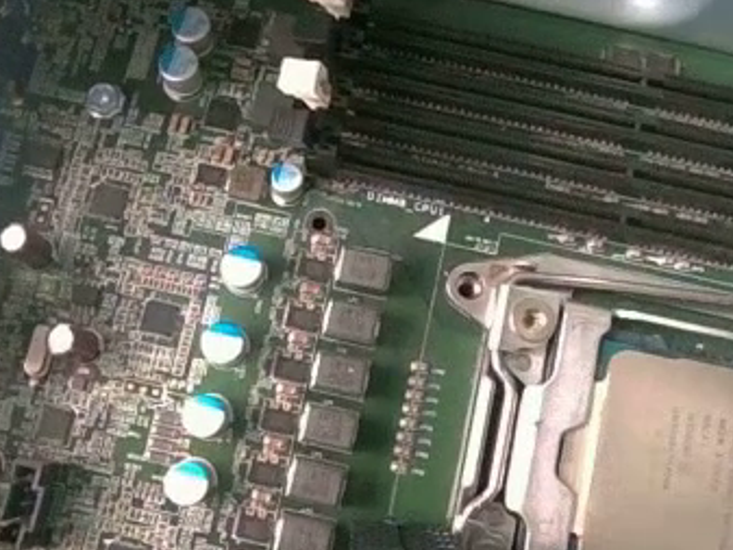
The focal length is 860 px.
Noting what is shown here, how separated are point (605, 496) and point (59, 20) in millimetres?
150

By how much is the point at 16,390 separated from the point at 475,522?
93 mm

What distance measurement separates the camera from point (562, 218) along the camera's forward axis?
0.591ft

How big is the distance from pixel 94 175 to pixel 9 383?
0.04 metres

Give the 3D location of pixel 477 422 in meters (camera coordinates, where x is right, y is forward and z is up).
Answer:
(0.021, 0.168, -0.028)

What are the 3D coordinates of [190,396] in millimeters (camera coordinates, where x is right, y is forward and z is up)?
(-35, 171, -24)

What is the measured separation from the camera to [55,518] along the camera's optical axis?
0.17m

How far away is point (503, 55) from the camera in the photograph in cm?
18.3

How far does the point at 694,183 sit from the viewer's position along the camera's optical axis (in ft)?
0.60

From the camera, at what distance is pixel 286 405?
0.563ft

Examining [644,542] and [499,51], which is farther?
[499,51]

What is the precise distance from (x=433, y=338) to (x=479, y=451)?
0.02 metres

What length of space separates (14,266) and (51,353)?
0.066 ft

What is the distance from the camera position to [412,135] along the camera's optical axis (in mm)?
180

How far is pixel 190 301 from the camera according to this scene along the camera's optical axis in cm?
17.5

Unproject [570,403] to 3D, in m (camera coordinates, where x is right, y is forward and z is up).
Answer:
(0.039, 0.168, -0.025)

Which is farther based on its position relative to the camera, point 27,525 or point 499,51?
point 499,51

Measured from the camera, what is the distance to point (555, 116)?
0.595 ft

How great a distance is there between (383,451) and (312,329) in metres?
0.03

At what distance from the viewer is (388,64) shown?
182 millimetres

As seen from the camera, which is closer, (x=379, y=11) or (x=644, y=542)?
(x=644, y=542)
